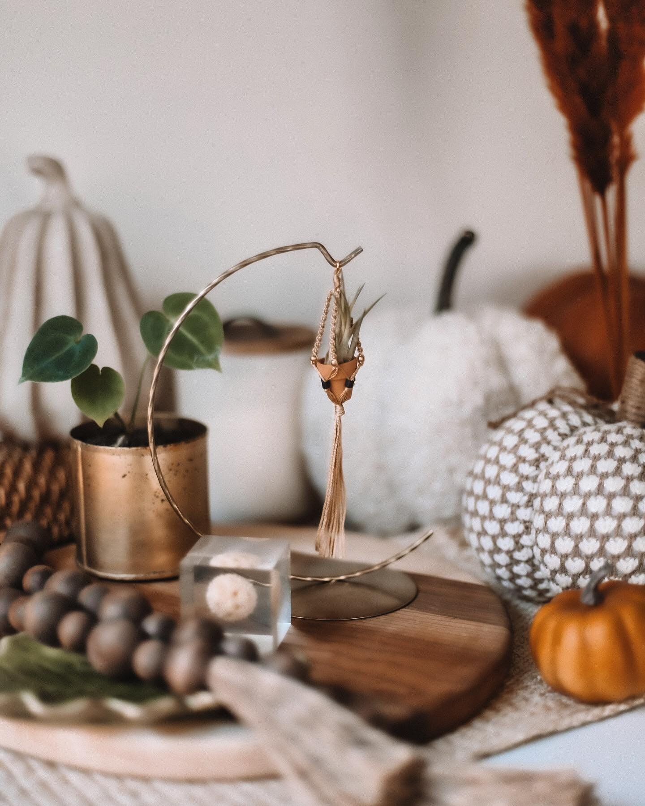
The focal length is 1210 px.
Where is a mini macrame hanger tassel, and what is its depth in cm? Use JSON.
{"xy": [338, 397], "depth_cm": 58.1}
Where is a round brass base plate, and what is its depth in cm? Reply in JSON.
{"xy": [346, 592], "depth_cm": 61.5}
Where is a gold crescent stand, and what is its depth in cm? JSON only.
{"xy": [312, 573], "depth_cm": 63.9}
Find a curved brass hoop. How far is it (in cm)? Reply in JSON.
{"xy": [156, 381], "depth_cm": 60.5}
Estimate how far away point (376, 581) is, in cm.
62.7
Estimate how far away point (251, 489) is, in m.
0.745
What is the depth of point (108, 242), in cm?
71.4
